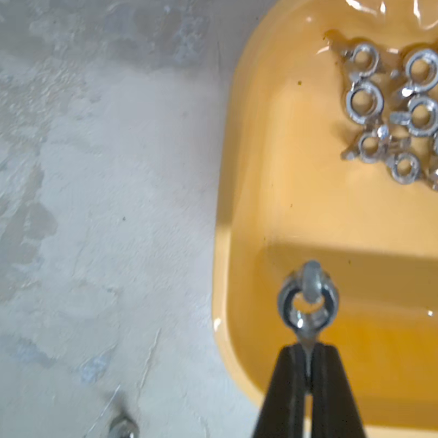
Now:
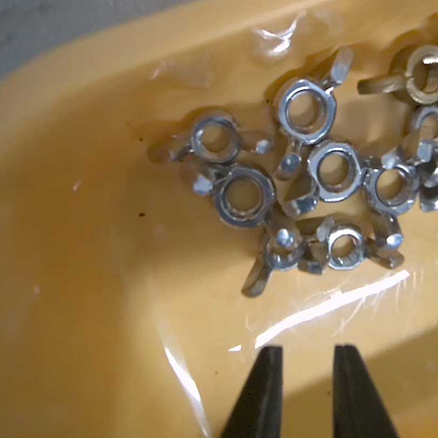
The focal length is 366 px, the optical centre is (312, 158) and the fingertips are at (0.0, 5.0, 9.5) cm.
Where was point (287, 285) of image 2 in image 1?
[361, 174]
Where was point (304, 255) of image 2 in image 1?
[383, 157]
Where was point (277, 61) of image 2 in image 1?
[421, 31]
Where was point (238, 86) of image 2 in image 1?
[391, 36]
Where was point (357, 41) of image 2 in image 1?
out of view
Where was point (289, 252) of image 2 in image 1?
[375, 150]
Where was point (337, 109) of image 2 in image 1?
out of view
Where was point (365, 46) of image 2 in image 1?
out of view
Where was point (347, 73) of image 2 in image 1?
out of view
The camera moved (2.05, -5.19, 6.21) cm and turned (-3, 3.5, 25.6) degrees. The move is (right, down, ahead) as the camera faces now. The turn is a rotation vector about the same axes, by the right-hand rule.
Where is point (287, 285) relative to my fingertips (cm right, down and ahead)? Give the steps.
Match in image 1: (361, 174)
Lens distortion: small
Without the rotation = (361, 174) rotated by (3, -3.5, -25.6) degrees = (337, 138)
Shift in y = 138 - 285 = -147 px
Pixels from centre = 138 - 158 = -20 px
Depth = (focal length * move down - pixels from centre * move ahead) / shift = (366 * (-5.19) - (-20) * 6.21) / (-147) = (-1899.54 - (-124.2)) / (-147) = -1775.34 / (-147) = 12.1 cm
Right of the camera: about -0.8 cm
Down from the camera: about 3.9 cm
Offset = (right, down, depth) - fingertips = (-0.8, 3.9, 12.1) - (0.0, 5.0, 9.5) = (-0.8, -1.1, 2.6) cm
Would closing now pinch that exact spot? no
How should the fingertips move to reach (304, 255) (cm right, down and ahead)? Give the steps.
Match in image 1: (383, 157)
Lens distortion: small
Without the rotation = (383, 157) rotated by (3, -3.5, -25.6) degrees = (349, 113)
Shift in y = 113 - 255 = -142 px
Pixels from centre = 113 - 158 = -45 px
Depth = (focal length * move down - pixels from centre * move ahead) / shift = (366 * (-5.19) - (-45) * 6.21) / (-142) = (-1899.54 - (-279.45)) / (-142) = -1620.09 / (-142) = 11.4 cm
Right of the camera: about -0.3 cm
Down from the camera: about 2.8 cm
Offset = (right, down, depth) - fingertips = (-0.3, 2.8, 11.4) - (0.0, 5.0, 9.5) = (-0.3, -2.2, 1.9) cm
Would closing now pinch that exact spot? no
